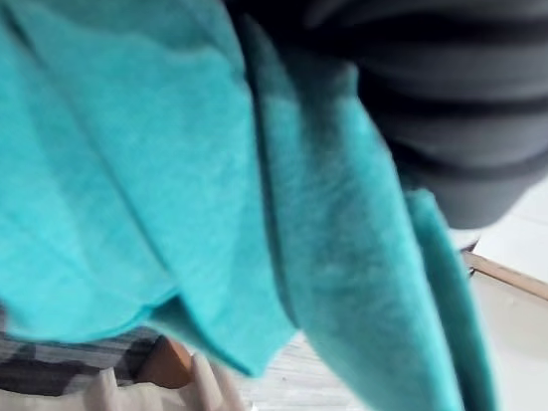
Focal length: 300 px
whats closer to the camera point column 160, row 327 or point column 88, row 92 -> Point column 88, row 92.
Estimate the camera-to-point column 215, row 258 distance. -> 6.4 cm.
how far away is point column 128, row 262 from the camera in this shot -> 6.2 cm.
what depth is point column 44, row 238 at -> 5.8 cm.
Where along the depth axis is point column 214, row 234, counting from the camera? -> 6.2 cm.
